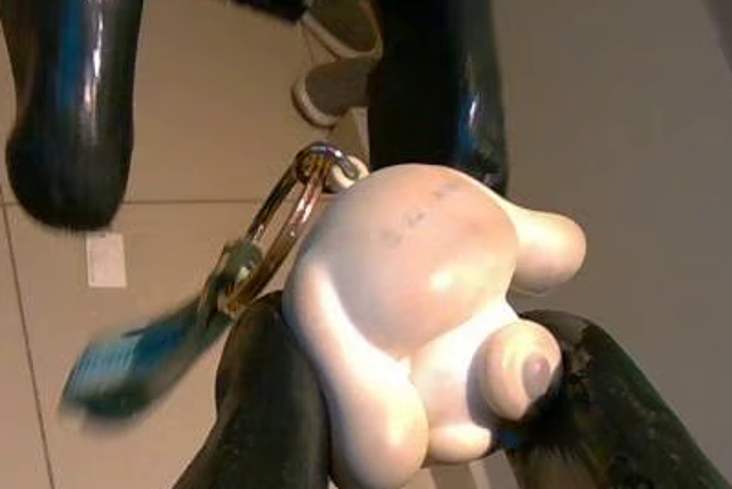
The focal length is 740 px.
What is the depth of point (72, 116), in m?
0.084
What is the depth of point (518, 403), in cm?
8.4
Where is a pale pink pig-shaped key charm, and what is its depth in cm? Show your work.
Position in the image: (419, 348)
Edge pixels: (403, 165), (486, 452)
Size in the image = sqrt((486 - 403)**2 + (452 - 165)**2) = 299 px
Real size ~ 3.6 cm
Distance = focal length * real size / size in the image = 740 * 3.6 / 299 = 8.9 cm
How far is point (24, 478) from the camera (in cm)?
78.5
